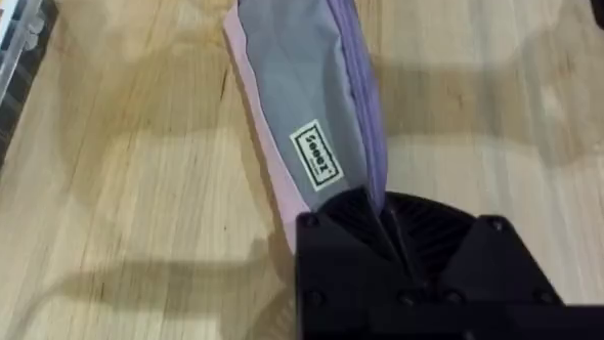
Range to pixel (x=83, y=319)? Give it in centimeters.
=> approx. 23 cm
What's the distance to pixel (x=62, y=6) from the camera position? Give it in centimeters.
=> approx. 30 cm
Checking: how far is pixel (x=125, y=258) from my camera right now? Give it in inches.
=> approx. 10 in
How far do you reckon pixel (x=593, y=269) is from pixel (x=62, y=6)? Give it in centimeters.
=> approx. 48 cm
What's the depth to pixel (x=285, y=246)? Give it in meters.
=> approx. 0.27 m
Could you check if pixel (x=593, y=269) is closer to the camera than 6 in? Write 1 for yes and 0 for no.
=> 0
